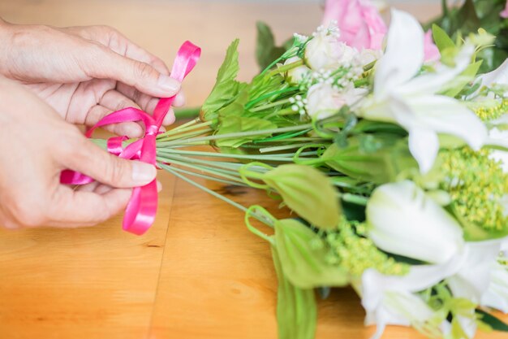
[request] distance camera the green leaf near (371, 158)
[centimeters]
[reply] Its depth is about 76.4 cm.
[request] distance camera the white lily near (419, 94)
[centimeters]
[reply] Its depth is about 73.9 cm.
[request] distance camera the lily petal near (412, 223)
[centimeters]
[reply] Its depth is about 72.0 cm.
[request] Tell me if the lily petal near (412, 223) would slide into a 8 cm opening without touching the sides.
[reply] yes
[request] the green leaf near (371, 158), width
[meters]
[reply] Looks like 0.038 m.
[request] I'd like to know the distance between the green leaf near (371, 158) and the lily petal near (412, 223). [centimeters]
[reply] Straight line: 7.4 cm.
